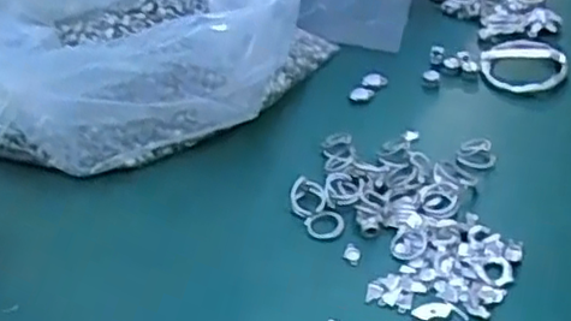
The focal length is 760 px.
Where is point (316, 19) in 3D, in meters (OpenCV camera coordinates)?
(0.024, -0.109, 0.590)

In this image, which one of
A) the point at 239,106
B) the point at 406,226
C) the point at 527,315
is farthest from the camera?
the point at 239,106

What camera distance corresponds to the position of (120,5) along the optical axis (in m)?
0.537

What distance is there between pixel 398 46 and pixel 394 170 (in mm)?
155

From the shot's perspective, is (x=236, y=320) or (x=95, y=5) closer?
(x=236, y=320)

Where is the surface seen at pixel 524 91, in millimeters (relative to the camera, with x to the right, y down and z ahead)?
(163, -47, 513)

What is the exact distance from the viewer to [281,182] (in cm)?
46.3

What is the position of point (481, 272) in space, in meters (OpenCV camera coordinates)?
(0.102, 0.058, 0.393)

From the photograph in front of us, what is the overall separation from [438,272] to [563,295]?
0.063 metres

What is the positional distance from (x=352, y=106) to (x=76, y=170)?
0.186 m

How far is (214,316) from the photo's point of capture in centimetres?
39.1

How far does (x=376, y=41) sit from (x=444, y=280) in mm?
249

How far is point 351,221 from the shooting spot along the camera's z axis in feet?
1.403

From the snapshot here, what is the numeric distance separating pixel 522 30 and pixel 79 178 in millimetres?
339

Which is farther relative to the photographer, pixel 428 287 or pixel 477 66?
pixel 477 66

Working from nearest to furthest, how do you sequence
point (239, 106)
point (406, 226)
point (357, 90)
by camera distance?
point (406, 226)
point (239, 106)
point (357, 90)

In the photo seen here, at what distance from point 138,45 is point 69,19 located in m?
0.066

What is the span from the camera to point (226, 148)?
496 mm

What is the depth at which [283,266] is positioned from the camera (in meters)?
0.417

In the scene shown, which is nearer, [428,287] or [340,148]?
[428,287]

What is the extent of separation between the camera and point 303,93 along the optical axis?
1.786 ft

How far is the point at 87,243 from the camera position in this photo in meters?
0.434

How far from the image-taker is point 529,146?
0.476 m
